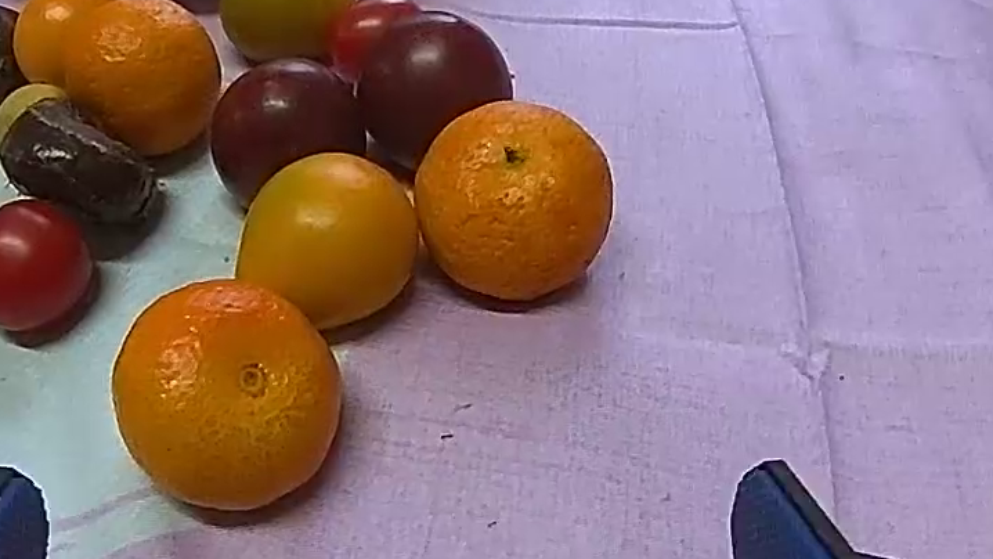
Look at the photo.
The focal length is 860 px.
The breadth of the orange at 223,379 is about 4.1 centimetres.
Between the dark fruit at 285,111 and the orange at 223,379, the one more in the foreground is the orange.
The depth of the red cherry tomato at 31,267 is 18.0 centimetres.
